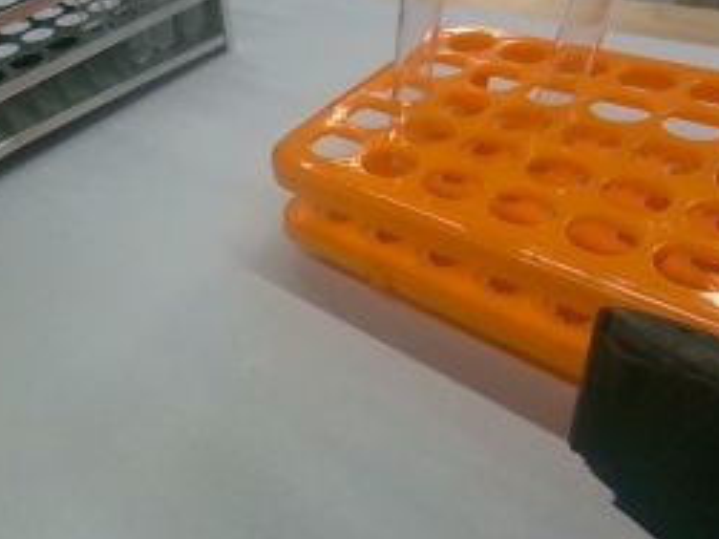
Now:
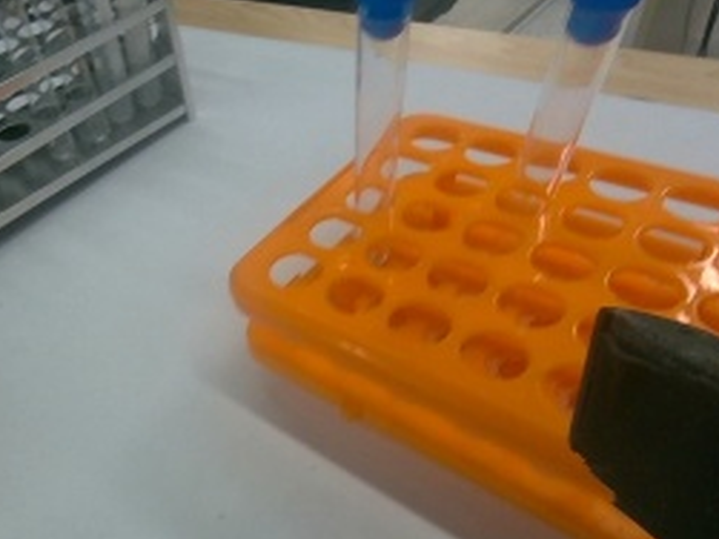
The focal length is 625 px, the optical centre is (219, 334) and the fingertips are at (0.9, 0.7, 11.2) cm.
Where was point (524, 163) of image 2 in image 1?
[554, 63]
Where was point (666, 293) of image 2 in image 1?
[690, 162]
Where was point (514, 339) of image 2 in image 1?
[542, 196]
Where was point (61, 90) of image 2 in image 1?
[110, 11]
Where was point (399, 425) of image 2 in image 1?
[428, 288]
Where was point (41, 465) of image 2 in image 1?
[82, 332]
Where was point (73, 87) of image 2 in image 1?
[120, 9]
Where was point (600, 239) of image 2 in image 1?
[626, 121]
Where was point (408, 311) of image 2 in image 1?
[441, 175]
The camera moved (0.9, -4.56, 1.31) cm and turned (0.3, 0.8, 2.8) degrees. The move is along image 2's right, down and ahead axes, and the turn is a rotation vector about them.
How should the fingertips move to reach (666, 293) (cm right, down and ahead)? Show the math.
Match in image 1: (690, 162)
Lens distortion: small
Corrected for the turn = (690, 162) rotated by (-0.3, -0.8, -2.8) degrees = (667, 145)
Shift in y = 145 - 293 = -148 px
Pixels from centre = 145 - 334 = -189 px
Depth = (focal length × move down - pixels from centre × move ahead) / shift = (625 × (-4.56) - (-189) × 1.31) / (-148) = (-2850 - (-247.59)) / (-148) = -2602.41 / (-148) = 17.6 cm
Right of the camera = (x - centre x) × depth / focal length = (666 - 219) × 17.6 / 625 = 12.6 cm
Down from the camera = (y - centre y) × depth / focal length = (293 - 334) × 17.6 / 625 = -1.2 cm
From the fingertips = (right, down, depth) - fingertips = (12.6, -1.2, 17.6) - (0.9, 0.7, 11.2) = (11.7, -1.9, 6.4) cm
Between the fingers? no
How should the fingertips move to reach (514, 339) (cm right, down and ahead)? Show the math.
Match in image 1: (542, 196)
Lens distortion: small
Corrected for the turn = (542, 196) rotated by (-0.3, -0.8, -2.8) degrees = (524, 185)
Shift in y = 185 - 339 = -154 px
Pixels from centre = 185 - 334 = -149 px
Depth = (focal length × move down - pixels from centre × move ahead) / shift = (625 × (-4.56) - (-149) × 1.31) / (-154) = (-2850 - (-195.19)) / (-154) = -2654.81 / (-154) = 17.2 cm
Right of the camera = (x - centre x) × depth / focal length = (514 - 219) × 17.2 / 625 = 8.1 cm
Down from the camera = (y - centre y) × depth / focal length = (339 - 334) × 17.2 / 625 = 0.1 cm
From the fingertips = (right, down, depth) - fingertips = (8.1, 0.1, 17.2) - (0.9, 0.7, 11.2) = (7.2, -0.6, 6.0) cm
Between the fingers? no
